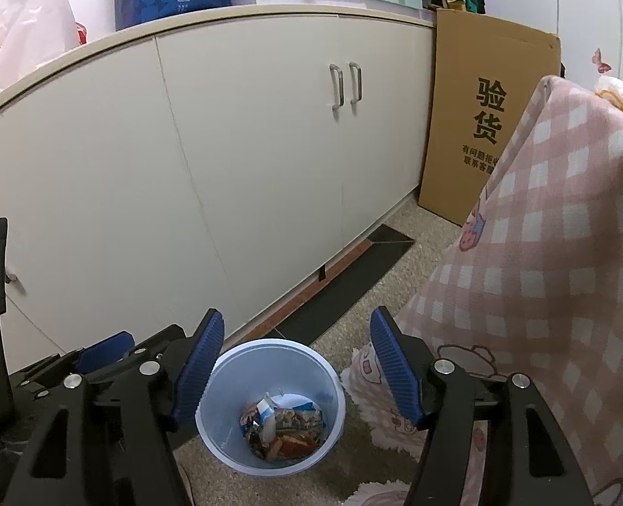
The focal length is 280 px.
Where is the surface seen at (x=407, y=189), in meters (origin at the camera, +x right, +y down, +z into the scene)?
(0.385, -0.249, 1.061)

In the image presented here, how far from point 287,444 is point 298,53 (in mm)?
796

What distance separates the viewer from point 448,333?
0.153 metres

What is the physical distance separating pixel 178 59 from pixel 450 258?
402mm

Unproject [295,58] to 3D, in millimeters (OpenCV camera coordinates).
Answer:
(-24, -353, 424)

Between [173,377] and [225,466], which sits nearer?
[173,377]

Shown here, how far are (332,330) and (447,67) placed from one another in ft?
3.050

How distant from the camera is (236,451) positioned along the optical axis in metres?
0.419

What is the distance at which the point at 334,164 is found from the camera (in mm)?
658

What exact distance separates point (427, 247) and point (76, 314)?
104.6 centimetres

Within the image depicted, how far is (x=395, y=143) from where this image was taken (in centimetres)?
81.8

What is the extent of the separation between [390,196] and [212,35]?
806 mm

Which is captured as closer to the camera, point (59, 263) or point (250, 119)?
point (59, 263)

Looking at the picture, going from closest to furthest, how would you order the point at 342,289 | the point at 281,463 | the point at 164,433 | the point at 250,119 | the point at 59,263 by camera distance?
1. the point at 164,433
2. the point at 59,263
3. the point at 250,119
4. the point at 281,463
5. the point at 342,289

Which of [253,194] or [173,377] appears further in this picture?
[253,194]

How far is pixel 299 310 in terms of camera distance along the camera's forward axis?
2.728 ft

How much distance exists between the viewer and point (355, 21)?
45.7 cm

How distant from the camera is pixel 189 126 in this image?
14.24 inches

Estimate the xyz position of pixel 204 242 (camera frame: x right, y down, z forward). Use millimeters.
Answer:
(-197, -18, 496)

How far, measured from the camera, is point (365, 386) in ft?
1.003

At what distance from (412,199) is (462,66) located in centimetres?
62.8

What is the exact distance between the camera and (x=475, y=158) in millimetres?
843

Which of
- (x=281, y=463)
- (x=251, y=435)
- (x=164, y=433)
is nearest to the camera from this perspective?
(x=164, y=433)
